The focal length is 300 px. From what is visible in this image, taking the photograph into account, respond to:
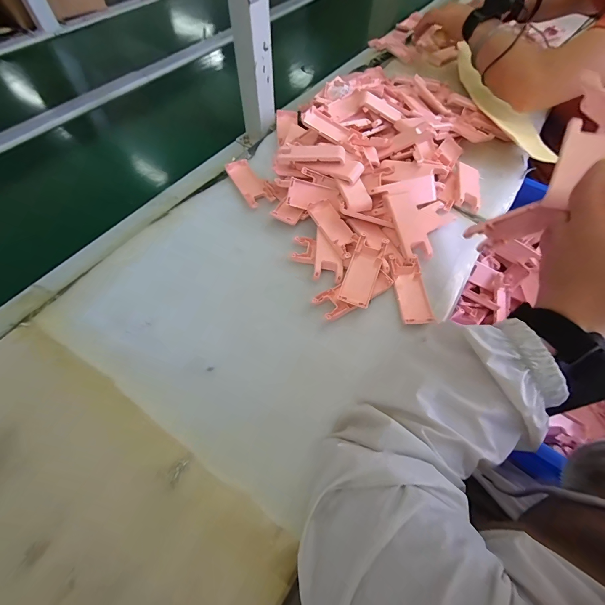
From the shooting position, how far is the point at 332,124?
508 millimetres

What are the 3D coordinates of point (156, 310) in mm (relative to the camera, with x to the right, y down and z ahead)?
(-177, 9, 367)

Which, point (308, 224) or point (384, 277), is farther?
point (308, 224)

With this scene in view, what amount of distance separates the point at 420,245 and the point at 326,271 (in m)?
0.134

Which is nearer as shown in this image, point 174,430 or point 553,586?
point 553,586

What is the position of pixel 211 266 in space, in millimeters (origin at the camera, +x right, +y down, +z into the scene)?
(-124, -49, 411)

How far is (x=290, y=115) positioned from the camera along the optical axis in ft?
1.889

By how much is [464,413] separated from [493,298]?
1.487 ft

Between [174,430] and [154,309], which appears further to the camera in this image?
[154,309]

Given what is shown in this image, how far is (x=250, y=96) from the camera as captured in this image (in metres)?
0.526

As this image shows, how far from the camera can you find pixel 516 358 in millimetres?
210

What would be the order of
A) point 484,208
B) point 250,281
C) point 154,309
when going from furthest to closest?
point 484,208 > point 250,281 > point 154,309

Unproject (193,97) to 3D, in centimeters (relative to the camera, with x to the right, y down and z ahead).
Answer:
(-34.9, -65.7, 96.7)

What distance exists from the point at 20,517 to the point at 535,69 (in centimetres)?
89.9

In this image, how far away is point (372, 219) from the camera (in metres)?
0.426

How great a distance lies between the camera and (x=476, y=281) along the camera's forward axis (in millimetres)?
579

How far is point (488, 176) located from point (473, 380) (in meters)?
0.455

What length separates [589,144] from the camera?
268 mm

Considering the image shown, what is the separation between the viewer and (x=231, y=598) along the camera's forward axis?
10.57 inches

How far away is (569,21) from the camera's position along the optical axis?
792mm

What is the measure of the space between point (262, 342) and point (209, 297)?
92 mm

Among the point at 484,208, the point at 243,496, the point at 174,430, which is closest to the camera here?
the point at 243,496

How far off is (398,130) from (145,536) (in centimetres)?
65.4
